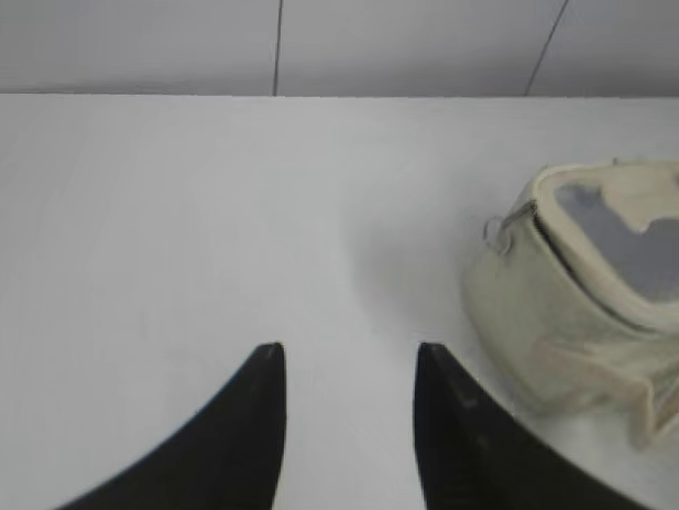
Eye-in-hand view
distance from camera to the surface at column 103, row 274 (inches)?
~18.2 inches
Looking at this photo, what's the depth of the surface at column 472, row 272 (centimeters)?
~48.3 centimeters
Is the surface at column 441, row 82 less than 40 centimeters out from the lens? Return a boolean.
false
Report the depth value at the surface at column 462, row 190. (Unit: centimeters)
~60.0 centimeters
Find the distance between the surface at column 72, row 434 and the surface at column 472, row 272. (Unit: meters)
~0.336 meters
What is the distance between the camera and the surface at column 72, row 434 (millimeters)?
~375 millimeters
